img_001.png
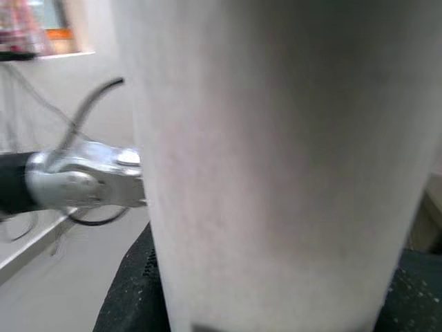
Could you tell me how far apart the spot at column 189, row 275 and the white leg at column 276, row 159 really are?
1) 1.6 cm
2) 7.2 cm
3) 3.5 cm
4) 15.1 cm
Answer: 3) 3.5 cm
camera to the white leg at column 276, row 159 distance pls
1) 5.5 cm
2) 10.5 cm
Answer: 1) 5.5 cm
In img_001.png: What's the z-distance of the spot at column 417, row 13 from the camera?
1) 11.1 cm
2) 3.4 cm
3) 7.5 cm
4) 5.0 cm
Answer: 4) 5.0 cm
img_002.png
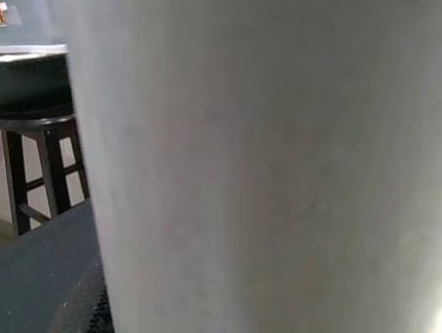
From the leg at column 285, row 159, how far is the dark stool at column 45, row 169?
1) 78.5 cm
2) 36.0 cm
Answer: 1) 78.5 cm
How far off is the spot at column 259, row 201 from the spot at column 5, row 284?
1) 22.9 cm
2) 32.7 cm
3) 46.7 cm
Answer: 1) 22.9 cm
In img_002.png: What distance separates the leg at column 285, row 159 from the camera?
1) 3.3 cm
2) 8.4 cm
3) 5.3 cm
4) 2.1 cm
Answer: 3) 5.3 cm
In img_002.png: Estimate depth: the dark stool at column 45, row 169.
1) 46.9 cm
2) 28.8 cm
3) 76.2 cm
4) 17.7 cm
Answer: 3) 76.2 cm
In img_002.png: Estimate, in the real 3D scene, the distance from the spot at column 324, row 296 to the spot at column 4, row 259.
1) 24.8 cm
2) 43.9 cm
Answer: 1) 24.8 cm
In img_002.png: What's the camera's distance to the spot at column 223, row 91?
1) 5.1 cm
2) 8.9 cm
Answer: 1) 5.1 cm
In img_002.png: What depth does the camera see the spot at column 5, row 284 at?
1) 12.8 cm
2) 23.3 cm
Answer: 2) 23.3 cm
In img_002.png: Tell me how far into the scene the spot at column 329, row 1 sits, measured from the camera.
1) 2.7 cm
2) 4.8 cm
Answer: 2) 4.8 cm
